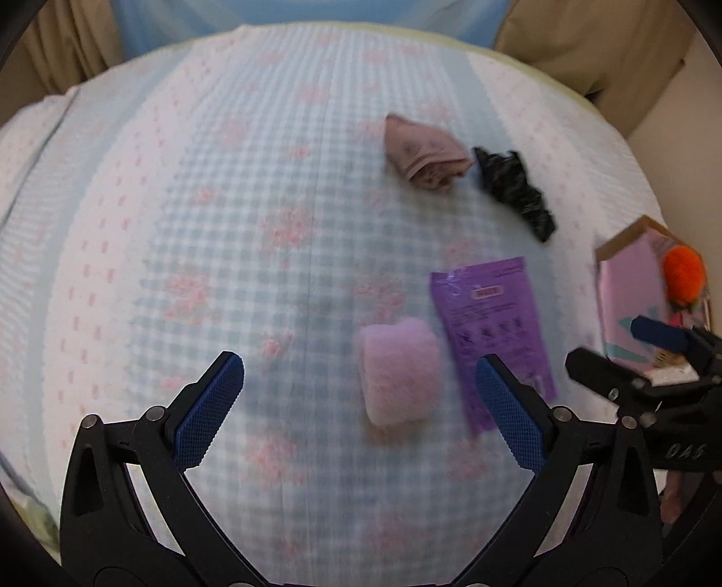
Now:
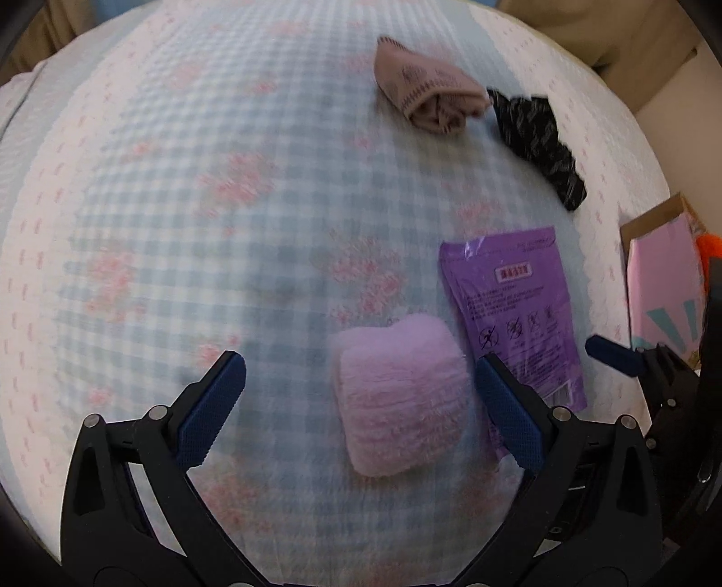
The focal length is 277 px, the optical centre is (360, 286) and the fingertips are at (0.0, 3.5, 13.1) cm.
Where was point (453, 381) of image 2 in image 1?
[439, 369]
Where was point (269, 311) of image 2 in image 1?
[314, 318]
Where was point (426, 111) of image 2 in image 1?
[423, 174]
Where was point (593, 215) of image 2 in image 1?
[566, 243]
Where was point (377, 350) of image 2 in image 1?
[386, 341]
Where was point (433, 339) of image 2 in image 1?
[425, 338]
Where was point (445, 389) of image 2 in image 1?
[434, 374]
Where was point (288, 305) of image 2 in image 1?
[327, 314]
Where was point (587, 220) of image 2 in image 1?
[559, 248]
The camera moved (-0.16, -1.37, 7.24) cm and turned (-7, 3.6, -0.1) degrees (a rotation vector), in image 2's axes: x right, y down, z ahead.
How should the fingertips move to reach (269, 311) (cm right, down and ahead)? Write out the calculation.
Same point in image 1: (314, 318)
Lens distortion: too large to triangulate
Depth ≈ 13.5 cm
Right of the camera ≈ -4.7 cm
Down from the camera ≈ 1.3 cm
From the fingertips = (right, down, depth) − fingertips = (-4.7, 1.3, 13.5) − (0.0, 3.5, 13.1) = (-4.7, -2.2, 0.4) cm
Between the fingers? no
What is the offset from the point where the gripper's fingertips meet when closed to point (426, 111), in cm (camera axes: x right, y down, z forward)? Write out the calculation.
Same point in image 1: (423, 174)
Lens distortion: too large to triangulate
Depth ≈ 16.9 cm
Right of the camera ≈ 4.8 cm
Down from the camera ≈ -12.8 cm
From the fingertips = (right, down, depth) − fingertips = (4.8, -12.8, 16.9) − (0.0, 3.5, 13.1) = (4.8, -16.3, 3.8) cm
Between the fingers? no
